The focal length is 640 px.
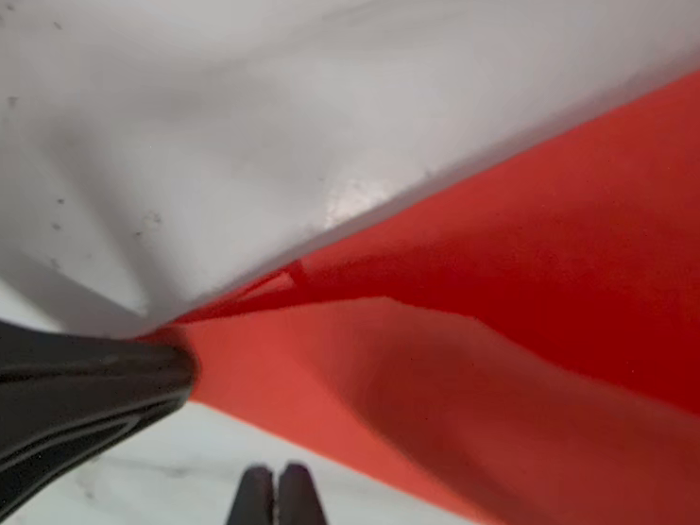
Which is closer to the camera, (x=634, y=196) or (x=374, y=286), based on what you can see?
(x=634, y=196)

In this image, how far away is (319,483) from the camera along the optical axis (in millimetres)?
152

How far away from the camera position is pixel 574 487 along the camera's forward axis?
0.12 metres

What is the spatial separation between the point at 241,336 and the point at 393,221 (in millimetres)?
46

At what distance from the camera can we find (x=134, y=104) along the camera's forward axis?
0.13m

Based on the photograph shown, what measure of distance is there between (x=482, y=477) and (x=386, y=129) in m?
0.07

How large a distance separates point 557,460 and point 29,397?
3.75 inches

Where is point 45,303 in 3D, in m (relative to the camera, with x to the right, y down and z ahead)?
(-0.083, 0.010, 0.167)

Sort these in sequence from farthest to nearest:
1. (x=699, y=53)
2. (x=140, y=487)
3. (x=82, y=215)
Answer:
1. (x=140, y=487)
2. (x=82, y=215)
3. (x=699, y=53)

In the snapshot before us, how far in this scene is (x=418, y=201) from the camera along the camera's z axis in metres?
0.11

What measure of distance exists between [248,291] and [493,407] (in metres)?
0.05

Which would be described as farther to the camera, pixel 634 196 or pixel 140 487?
pixel 140 487

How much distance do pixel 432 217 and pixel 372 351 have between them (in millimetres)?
30

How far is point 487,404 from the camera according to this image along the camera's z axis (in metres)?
0.12

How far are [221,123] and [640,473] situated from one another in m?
0.09

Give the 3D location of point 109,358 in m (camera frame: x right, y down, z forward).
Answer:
(-0.051, 0.018, 0.131)

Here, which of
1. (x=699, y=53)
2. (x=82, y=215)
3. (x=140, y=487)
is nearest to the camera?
(x=699, y=53)

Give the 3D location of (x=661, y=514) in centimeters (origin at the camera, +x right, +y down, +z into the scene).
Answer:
(4.9, 3.6, 11.9)

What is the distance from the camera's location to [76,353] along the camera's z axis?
127 millimetres

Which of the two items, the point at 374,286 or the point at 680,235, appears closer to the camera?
the point at 680,235

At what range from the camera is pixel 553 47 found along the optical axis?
0.10 meters

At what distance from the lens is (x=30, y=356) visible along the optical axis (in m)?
0.12

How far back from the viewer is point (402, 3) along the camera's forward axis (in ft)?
0.33
